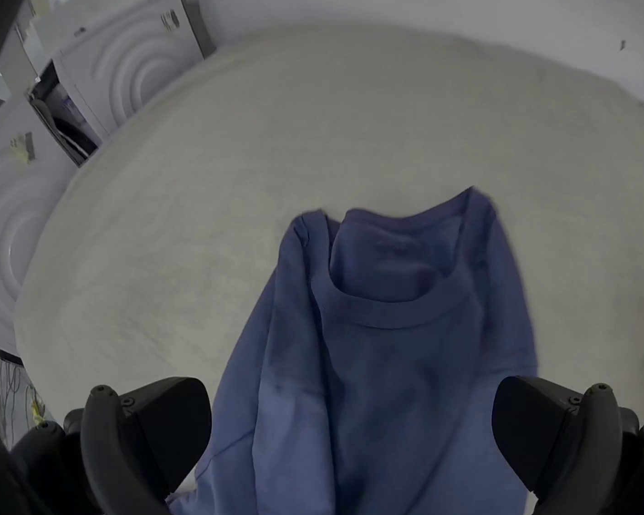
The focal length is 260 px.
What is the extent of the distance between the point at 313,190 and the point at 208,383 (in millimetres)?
197

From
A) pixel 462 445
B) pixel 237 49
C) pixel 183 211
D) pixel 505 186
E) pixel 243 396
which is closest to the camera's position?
pixel 462 445

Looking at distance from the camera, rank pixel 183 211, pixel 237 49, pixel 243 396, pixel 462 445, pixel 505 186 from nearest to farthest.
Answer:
pixel 462 445, pixel 243 396, pixel 505 186, pixel 183 211, pixel 237 49

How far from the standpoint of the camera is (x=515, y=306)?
0.151 m

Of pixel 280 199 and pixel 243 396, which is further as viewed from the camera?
pixel 280 199

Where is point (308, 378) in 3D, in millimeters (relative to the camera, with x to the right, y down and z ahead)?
(-10, 76, 152)

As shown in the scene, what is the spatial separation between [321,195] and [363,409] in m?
0.185

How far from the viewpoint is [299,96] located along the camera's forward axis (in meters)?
0.348

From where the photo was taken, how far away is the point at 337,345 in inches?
6.47

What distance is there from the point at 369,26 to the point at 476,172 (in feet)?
2.281

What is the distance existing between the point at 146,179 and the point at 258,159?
197 mm

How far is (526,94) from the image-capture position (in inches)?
11.33

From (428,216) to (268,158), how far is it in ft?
0.624

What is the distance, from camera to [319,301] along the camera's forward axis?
179 millimetres

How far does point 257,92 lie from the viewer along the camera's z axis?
15.17 inches

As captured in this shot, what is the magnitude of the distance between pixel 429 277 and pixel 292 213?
0.135 m

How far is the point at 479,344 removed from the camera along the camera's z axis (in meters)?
0.145

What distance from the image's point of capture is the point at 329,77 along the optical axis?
1.211 ft

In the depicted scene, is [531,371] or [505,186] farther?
[505,186]

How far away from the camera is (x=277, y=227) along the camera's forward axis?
0.233m

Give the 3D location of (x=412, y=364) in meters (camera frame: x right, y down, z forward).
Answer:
(0.056, 0.069, 0.149)

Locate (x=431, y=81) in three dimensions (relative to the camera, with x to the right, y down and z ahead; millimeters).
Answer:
(167, -283, 323)

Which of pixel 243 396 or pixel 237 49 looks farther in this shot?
pixel 237 49
